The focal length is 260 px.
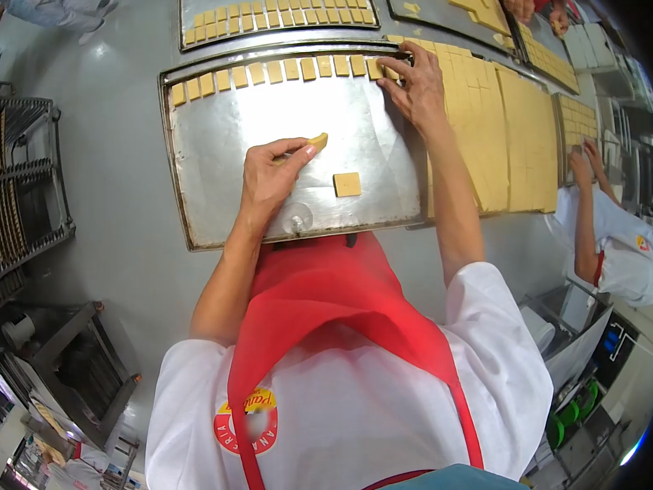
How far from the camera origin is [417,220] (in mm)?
470

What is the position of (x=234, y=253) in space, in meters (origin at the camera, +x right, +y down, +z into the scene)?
(-0.121, 0.010, 0.324)

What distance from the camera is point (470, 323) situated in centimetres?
27.0

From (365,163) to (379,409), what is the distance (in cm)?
36.6

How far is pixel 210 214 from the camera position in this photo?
40.3 centimetres

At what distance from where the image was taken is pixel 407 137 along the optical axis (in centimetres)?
42.8

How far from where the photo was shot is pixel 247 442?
15.5 centimetres

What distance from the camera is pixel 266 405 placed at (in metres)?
0.185

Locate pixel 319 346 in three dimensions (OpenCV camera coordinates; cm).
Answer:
(-0.5, 10.3, 24.6)

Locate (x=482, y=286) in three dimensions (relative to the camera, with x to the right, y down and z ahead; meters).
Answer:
(0.205, 0.051, 0.287)

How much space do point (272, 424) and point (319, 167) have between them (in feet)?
1.199

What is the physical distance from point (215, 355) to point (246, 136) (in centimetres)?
32.5

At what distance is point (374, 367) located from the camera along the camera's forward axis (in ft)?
0.710

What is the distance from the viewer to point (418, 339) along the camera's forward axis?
0.240 metres

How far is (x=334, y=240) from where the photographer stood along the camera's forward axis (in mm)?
585
